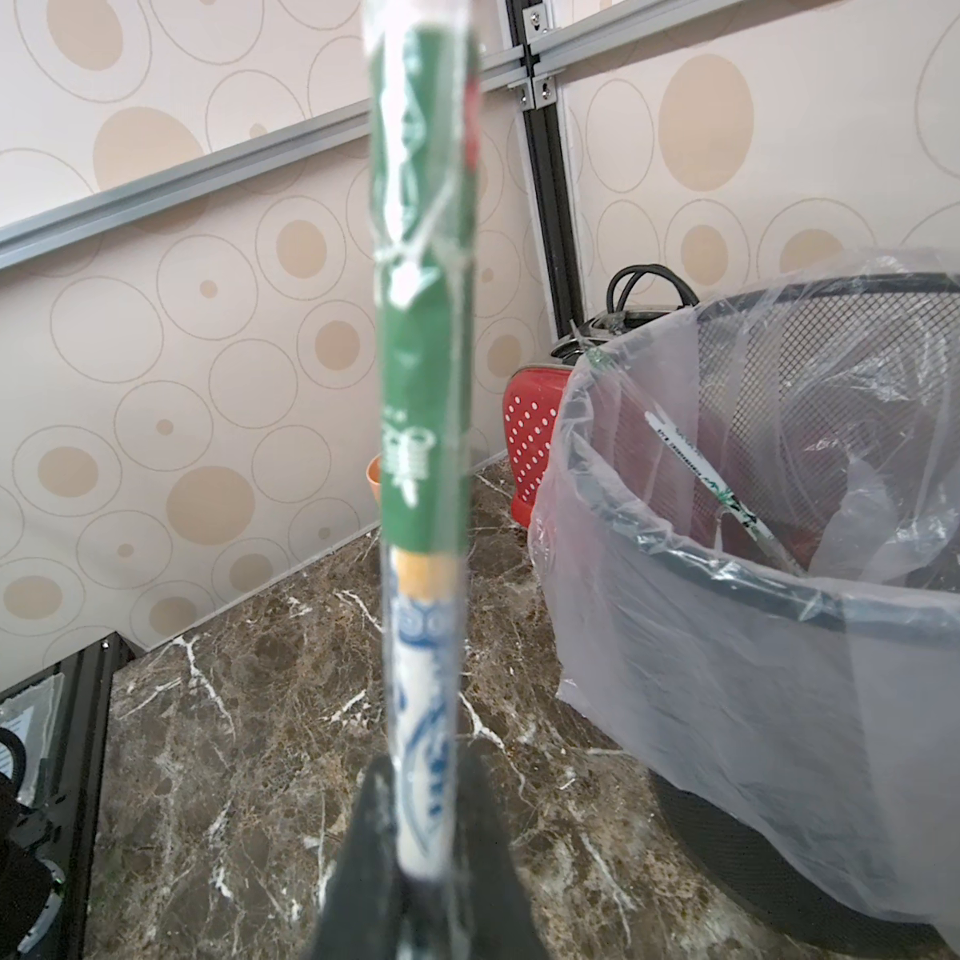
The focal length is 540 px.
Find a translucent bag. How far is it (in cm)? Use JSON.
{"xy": [930, 708], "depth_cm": 14.7}
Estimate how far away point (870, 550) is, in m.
0.301
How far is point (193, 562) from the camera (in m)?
0.704
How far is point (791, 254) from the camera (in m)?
0.475
